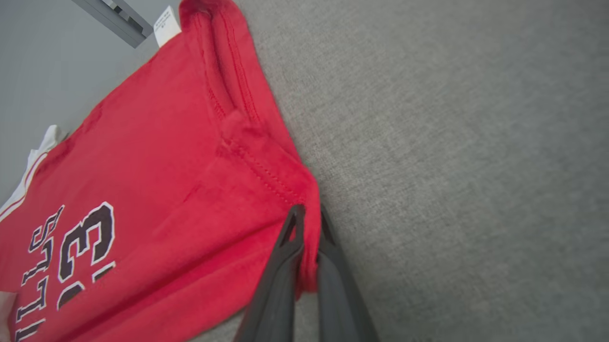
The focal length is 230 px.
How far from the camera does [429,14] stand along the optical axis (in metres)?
0.109

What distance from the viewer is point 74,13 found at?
44.9cm

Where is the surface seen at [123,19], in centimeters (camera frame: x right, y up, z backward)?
(-39.8, 37.8, -49.5)

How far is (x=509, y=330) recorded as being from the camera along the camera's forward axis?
6.7cm

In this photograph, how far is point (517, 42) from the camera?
0.287 feet

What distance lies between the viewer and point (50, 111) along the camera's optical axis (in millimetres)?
596

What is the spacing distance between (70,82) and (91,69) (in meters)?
0.070

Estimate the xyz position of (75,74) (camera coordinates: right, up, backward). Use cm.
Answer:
(-55.9, 28.4, -54.7)

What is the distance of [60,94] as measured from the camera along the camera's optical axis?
1.870 ft

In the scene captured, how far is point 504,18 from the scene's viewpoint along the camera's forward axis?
92 mm

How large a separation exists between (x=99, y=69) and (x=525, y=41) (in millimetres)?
786

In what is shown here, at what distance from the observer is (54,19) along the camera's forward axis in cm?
44.6

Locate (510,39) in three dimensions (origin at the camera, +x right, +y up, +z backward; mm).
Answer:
(82, 60, -89)

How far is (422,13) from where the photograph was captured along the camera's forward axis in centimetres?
11.1
